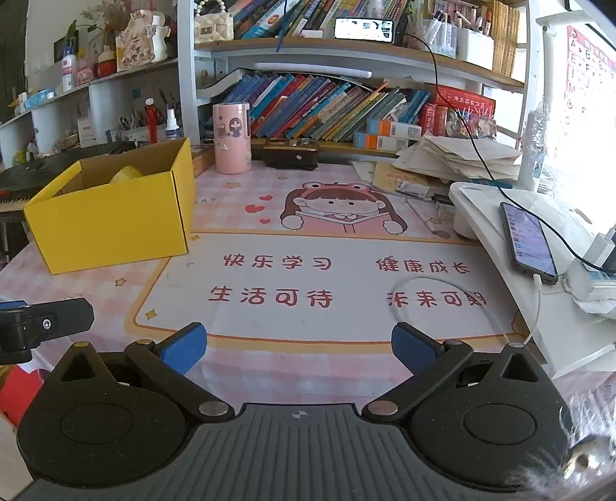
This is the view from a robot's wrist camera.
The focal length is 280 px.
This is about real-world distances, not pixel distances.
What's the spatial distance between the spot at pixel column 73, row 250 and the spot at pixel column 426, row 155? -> ~73.5 cm
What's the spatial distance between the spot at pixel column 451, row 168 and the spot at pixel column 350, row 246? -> ~32.9 cm
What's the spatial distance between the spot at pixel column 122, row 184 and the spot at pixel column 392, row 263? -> ~35.5 cm
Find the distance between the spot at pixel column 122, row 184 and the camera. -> ~28.9 cm
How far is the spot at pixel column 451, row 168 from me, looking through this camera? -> ~52.5 cm
